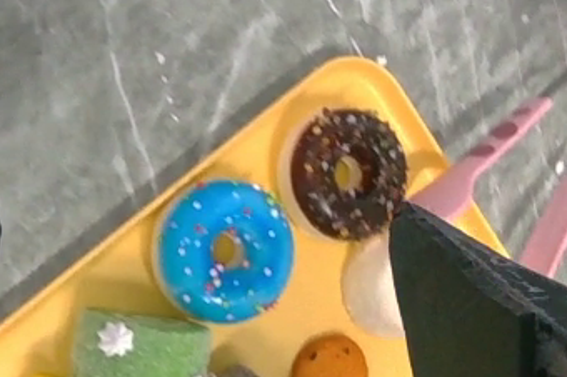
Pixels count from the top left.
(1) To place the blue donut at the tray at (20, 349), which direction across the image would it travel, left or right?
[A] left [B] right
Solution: A
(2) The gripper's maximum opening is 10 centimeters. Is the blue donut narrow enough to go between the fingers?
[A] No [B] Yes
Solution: B
